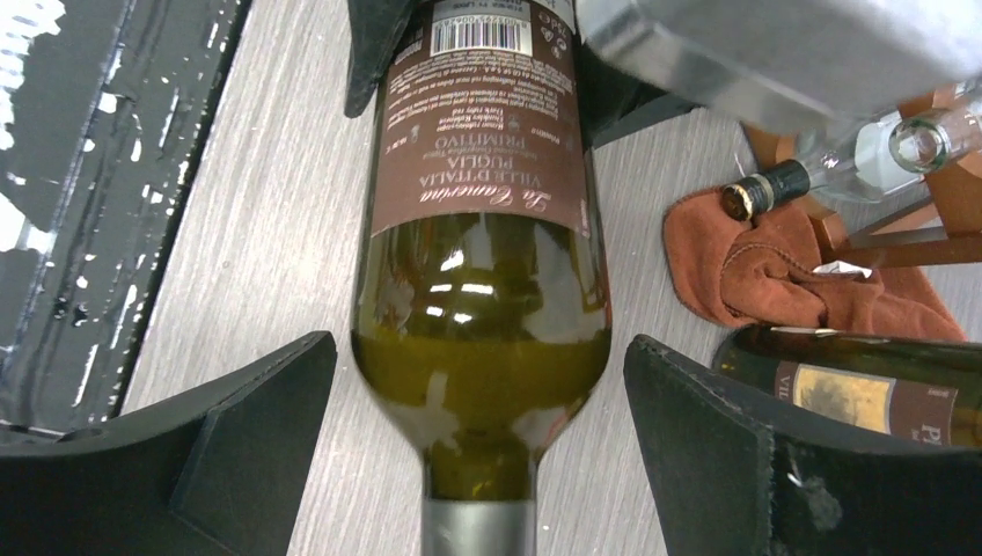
1. Of two statements, 'the brown cloth at (741, 263) is left of the centre' and 'the brown cloth at (741, 263) is right of the centre', which is true, the first or the second?
the second
2. Which half of the frame is the better place to drop a tool that must not touch the part of the brown cloth at (741, 263), left or right?
left
